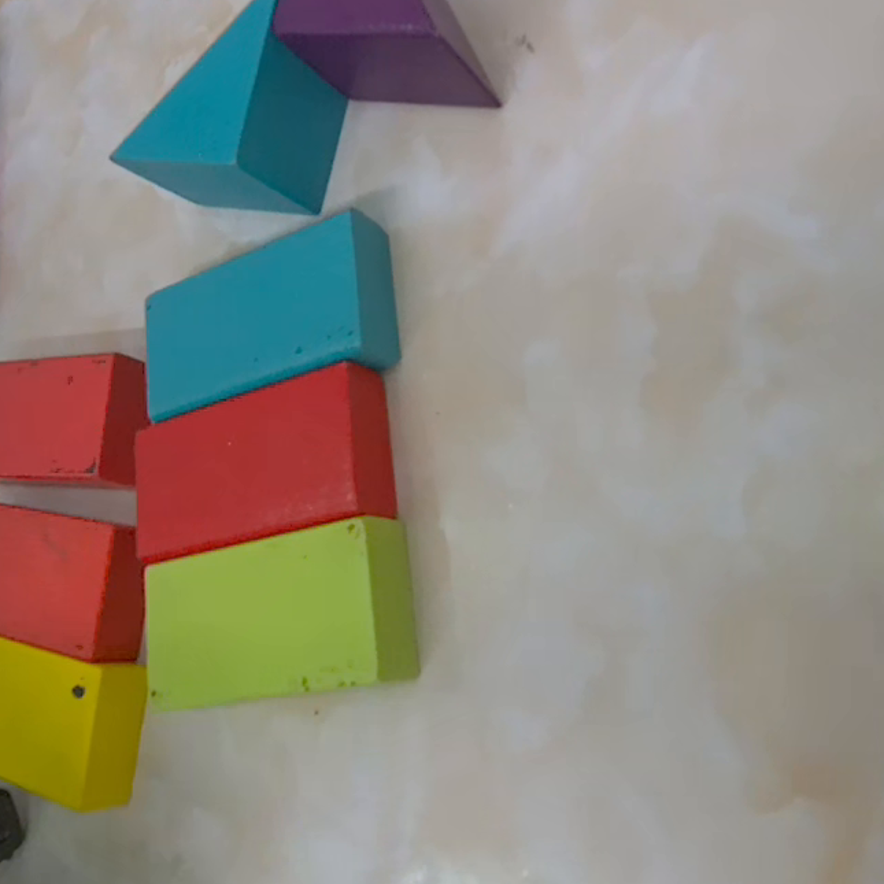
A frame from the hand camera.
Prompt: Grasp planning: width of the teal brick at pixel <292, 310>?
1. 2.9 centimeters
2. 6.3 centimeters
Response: 1

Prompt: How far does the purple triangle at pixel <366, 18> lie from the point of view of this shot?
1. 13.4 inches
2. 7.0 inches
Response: 2

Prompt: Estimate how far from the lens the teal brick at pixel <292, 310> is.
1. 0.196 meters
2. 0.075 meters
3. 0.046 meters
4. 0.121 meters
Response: 1

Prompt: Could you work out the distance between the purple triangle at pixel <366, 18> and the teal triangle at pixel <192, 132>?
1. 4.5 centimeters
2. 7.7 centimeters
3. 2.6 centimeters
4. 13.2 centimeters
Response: 1

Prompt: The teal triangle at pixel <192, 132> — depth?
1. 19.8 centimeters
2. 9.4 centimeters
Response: 1

